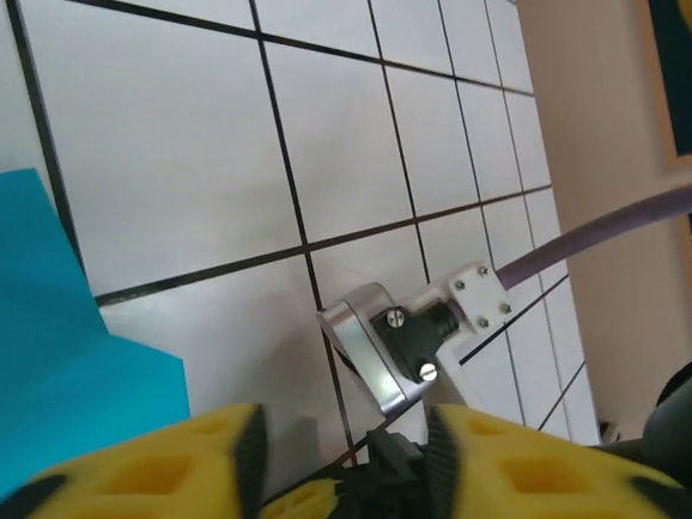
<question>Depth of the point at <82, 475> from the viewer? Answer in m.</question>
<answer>0.065 metres</answer>
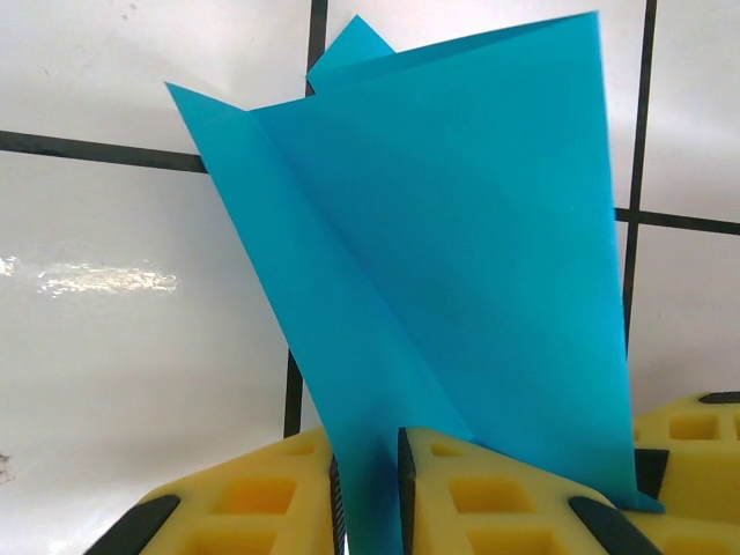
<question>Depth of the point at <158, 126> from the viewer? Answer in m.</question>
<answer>0.101 metres</answer>
